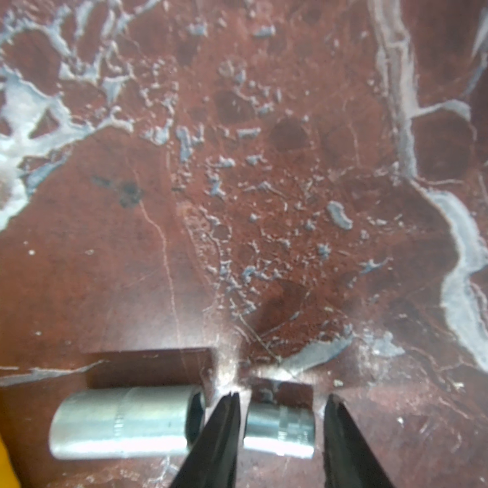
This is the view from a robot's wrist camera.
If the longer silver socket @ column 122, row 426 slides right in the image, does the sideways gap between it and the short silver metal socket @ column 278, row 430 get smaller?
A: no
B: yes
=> B
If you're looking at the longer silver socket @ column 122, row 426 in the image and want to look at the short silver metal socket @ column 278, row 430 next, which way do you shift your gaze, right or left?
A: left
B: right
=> B
